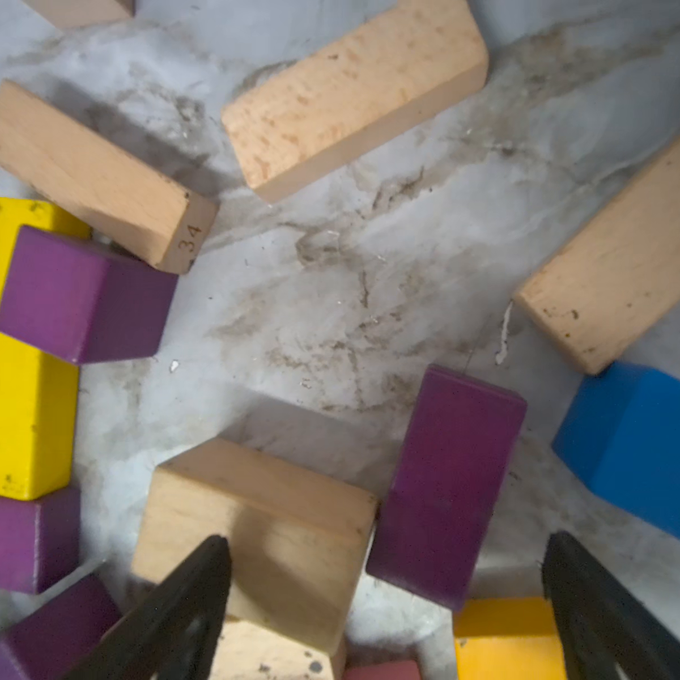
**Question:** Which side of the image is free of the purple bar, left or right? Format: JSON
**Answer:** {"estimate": "left"}

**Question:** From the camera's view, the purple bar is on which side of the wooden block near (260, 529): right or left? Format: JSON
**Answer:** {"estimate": "right"}

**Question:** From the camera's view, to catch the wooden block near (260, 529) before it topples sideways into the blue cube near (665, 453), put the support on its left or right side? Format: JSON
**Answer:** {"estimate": "right"}

